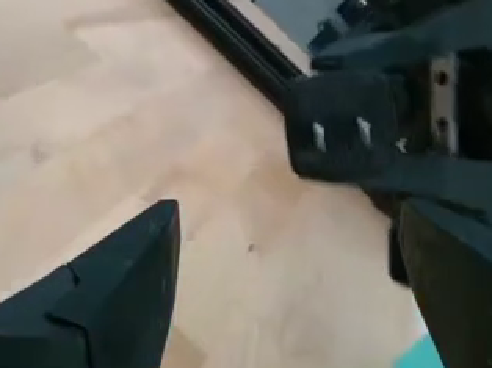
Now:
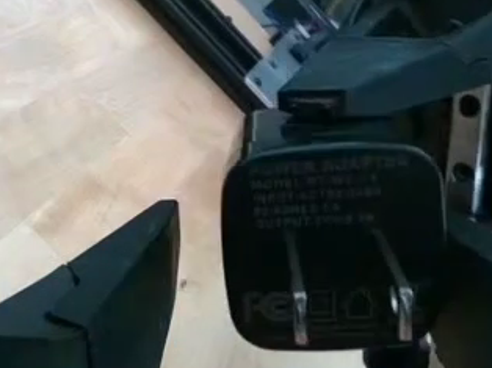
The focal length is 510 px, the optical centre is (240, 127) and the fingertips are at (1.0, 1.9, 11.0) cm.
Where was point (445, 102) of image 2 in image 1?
[425, 77]
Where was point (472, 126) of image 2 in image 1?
[444, 91]
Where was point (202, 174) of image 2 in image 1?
[261, 169]
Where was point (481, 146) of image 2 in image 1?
[452, 104]
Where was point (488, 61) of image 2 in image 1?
[435, 43]
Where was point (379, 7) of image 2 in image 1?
[377, 19]
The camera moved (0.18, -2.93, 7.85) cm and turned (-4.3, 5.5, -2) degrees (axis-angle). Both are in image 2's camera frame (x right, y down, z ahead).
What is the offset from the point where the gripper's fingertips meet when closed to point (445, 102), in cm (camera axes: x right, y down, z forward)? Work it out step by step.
Same point in image 1: (425, 77)
Lens distortion: small
Without the rotation = (425, 77) rotated by (4.3, -5.5, 2) degrees = (375, 46)
Parallax in x = 375 - 445 = -70 px
Pixels from centre = 375 - 240 = 135 px
Depth = (focal length · move right - pixels from centre · move ahead) / parallax = (510 · 0.18 - 135 · 7.85) / (-70) = (91.8 - 1059.75) / (-70) = -967.95 / (-70) = 13.8 cm
Right of the camera = (x - centre x) · depth / focal length = (445 - 240) · 13.8 / 510 = 5.5 cm
Down from the camera = (y - centre y) · depth / focal length = (102 - 127) · 13.8 / 510 = -0.7 cm
From the fingertips = (right, down, depth) - fingertips = (5.5, -0.7, 13.8) - (1.0, 1.9, 11.0) = (4.5, -2.6, 2.8) cm
Between the fingers? no
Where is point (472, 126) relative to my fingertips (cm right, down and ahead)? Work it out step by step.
Same point in image 1: (444, 91)
Lens distortion: small
Without the rotation = (444, 91) rotated by (4.3, -5.5, 2) degrees = (392, 60)
Parallax in x = 392 - 472 = -80 px
Pixels from centre = 392 - 240 = 152 px
Depth = (focal length · move right - pixels from centre · move ahead) / parallax = (510 · 0.18 - 152 · 7.85) / (-80) = (91.8 - 1193.2) / (-80) = -1101.4 / (-80) = 13.8 cm
Right of the camera = (x - centre x) · depth / focal length = (472 - 240) · 13.8 / 510 = 6.3 cm
Down from the camera = (y - centre y) · depth / focal length = (126 - 127) · 13.8 / 510 = 0.0 cm
From the fingertips = (right, down, depth) - fingertips = (6.3, 0.0, 13.8) - (1.0, 1.9, 11.0) = (5.3, -1.9, 2.8) cm
Between the fingers? no
